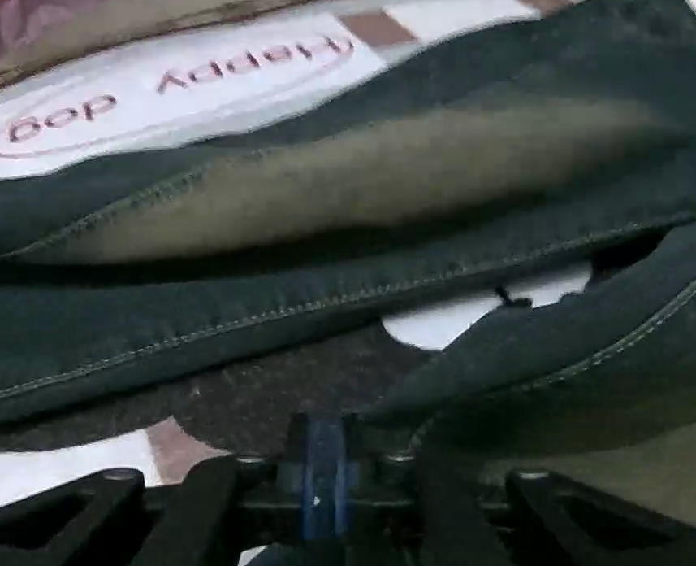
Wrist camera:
How far into the scene is the spot at pixel (303, 176), counting from the camera? Tell me briefly. Approximately 287 millimetres.
Which is further off, the spot at pixel (15, 141) or the spot at pixel (603, 235)? Tell me briefly. The spot at pixel (15, 141) is further.
Which is closer to the camera if you compare the spot at pixel (551, 503) and the spot at pixel (189, 283)? Tell me briefly. The spot at pixel (551, 503), I think.
How far into the scene is the spot at pixel (628, 95), counting from the camera? Tell me briefly. Around 370 millimetres.
